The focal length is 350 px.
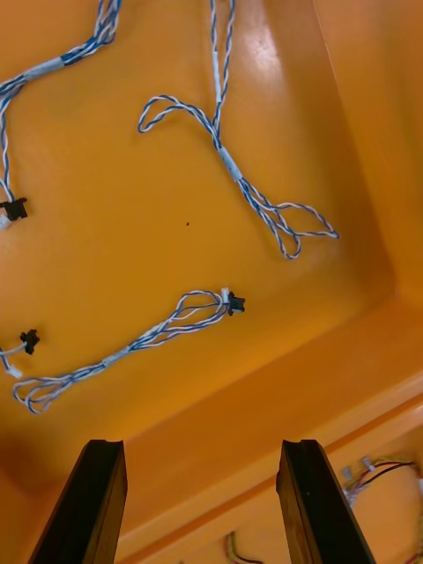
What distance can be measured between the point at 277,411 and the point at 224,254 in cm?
10.1

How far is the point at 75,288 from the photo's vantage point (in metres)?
0.20

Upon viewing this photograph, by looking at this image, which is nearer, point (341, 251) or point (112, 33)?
point (112, 33)

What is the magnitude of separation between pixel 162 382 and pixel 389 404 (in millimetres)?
137

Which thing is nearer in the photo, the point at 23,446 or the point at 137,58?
the point at 137,58

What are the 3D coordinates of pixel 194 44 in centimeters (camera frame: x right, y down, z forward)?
(-0.5, -12.2, 17.6)

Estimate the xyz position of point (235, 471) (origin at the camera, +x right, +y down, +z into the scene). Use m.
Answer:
(0.017, 0.103, 0.188)

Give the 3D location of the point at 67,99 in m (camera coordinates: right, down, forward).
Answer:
(-0.069, -0.092, 0.173)

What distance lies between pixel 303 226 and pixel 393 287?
0.09 metres

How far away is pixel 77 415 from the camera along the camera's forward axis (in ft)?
0.75

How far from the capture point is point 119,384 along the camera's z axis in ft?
0.74

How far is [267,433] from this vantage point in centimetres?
20.1

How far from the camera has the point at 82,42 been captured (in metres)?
0.17

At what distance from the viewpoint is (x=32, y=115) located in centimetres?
17.3

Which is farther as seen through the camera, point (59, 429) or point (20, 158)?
point (59, 429)

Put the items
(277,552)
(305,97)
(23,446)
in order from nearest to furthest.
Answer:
(305,97) < (23,446) < (277,552)

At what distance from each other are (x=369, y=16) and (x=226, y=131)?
0.08 meters

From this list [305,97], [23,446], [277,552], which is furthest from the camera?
[277,552]

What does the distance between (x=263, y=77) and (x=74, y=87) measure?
3.90 inches

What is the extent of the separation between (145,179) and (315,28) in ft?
0.40

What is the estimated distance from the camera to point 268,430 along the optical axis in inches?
7.94

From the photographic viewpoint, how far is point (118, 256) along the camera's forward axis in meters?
0.20

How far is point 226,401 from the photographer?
0.779ft
